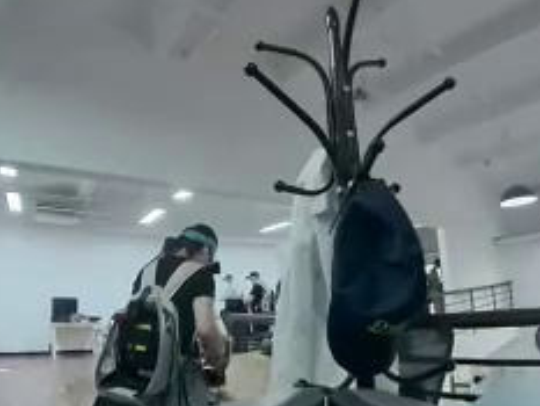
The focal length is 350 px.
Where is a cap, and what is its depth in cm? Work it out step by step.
Pixel: (378, 286)
Endpoints: (332, 277), (425, 283)
Span in the image = sqrt((425 - 332)^2 + (283 - 277)^2) = 93 px
Physical span: about 12.6 cm
Distance from the camera = focal length * physical span / span in the image = 350 * 12.6 / 93 = 47.4 cm
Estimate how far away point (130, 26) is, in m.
2.700
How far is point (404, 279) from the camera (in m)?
0.450
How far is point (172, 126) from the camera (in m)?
3.119
